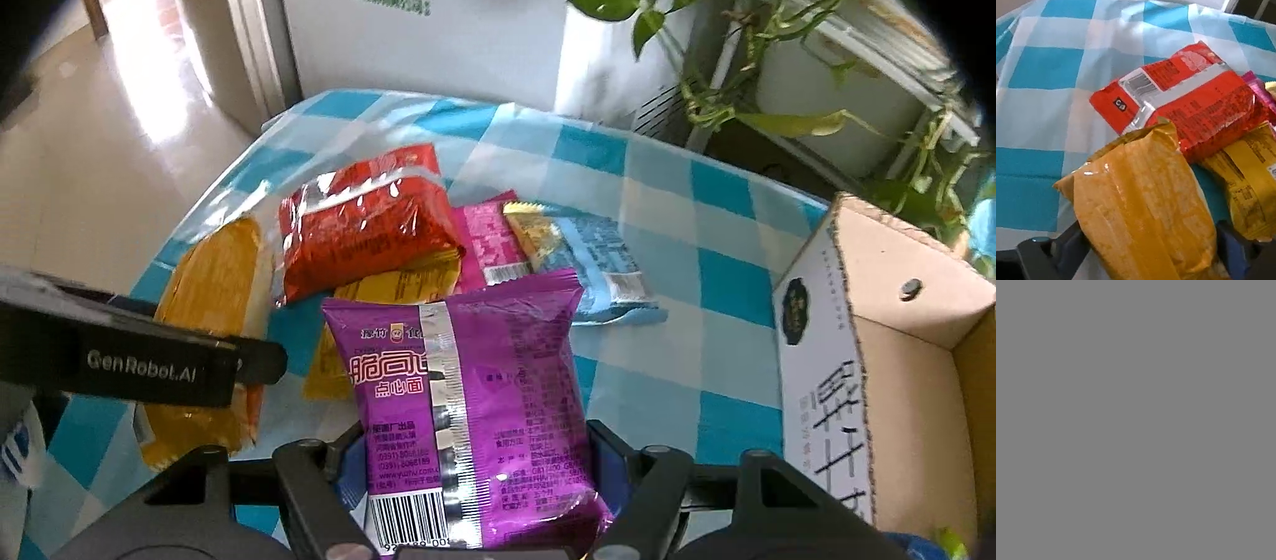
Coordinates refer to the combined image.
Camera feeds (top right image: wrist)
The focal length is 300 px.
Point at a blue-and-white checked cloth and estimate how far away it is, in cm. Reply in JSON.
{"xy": [1045, 73], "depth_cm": 22.7}
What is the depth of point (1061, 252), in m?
0.106
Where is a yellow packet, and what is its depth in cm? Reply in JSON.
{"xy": [1261, 181], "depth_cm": 17.9}
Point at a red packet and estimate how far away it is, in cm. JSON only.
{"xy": [1189, 101], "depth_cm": 18.9}
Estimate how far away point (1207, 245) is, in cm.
12.0
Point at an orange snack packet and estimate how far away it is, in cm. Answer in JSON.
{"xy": [1145, 206], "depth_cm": 12.2}
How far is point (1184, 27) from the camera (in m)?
0.307
